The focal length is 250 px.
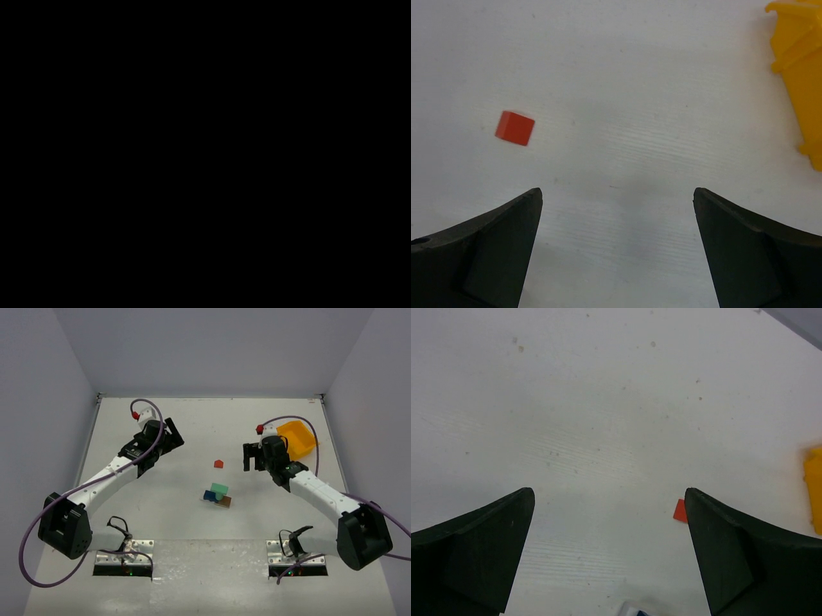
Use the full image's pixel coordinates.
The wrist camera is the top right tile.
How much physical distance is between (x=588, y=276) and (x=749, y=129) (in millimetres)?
221

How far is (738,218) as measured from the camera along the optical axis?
0.310 ft

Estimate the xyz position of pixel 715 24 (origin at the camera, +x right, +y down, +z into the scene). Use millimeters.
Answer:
(97, -139, 260)

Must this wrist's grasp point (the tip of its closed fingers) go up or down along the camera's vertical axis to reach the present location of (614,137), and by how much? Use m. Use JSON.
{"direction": "up", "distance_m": 0.038}

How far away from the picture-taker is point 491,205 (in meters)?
0.267

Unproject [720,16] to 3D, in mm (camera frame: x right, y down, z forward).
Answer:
(103, -147, 260)

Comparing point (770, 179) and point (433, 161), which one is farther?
point (433, 161)

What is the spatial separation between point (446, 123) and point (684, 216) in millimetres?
273

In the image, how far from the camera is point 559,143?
26.5cm

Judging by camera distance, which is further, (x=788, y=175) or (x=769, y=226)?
(x=788, y=175)

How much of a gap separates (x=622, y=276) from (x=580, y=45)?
0.245m

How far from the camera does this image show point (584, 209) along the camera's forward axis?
0.260 meters

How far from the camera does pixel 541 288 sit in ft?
0.850

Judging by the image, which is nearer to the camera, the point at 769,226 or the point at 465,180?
the point at 769,226

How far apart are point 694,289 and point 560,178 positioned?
0.176 metres

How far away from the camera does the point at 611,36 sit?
0.871 ft

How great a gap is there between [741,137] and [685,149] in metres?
0.058

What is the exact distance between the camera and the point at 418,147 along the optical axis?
274mm

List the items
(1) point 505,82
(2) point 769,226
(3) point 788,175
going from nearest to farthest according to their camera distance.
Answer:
(2) point 769,226 < (3) point 788,175 < (1) point 505,82

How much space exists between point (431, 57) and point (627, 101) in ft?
0.723

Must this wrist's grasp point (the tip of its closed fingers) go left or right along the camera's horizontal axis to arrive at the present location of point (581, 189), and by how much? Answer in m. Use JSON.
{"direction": "left", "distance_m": 0.040}

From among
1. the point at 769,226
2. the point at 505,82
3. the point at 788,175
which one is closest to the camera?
the point at 769,226

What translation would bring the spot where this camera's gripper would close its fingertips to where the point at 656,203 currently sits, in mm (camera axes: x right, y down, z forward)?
(37, 28, 107)

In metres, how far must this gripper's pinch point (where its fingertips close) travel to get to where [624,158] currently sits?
0.112

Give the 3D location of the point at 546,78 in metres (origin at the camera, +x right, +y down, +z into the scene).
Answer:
(-0.080, -0.085, 0.268)

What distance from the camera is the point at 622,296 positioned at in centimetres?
25.4

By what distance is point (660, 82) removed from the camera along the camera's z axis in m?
0.261
